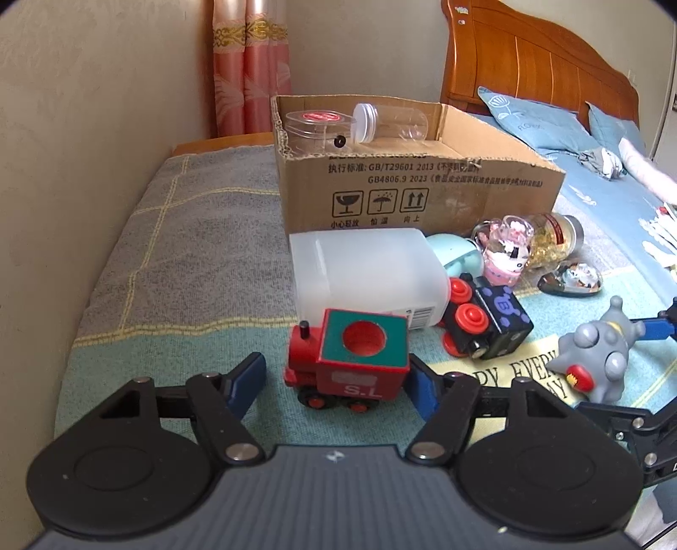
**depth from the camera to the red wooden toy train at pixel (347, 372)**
11.5 cm

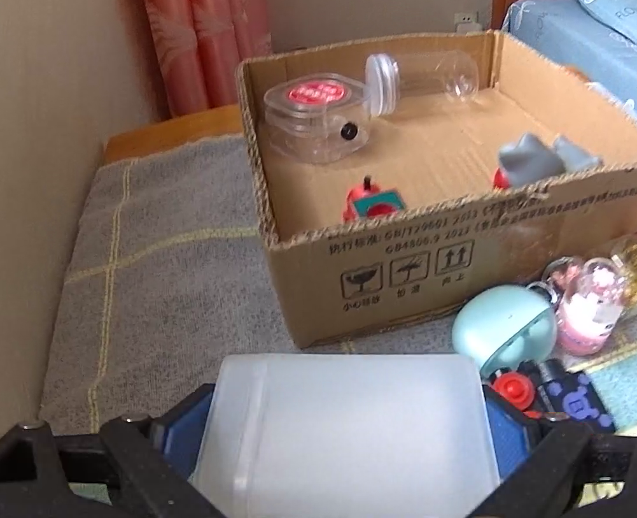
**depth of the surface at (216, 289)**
28.7 cm

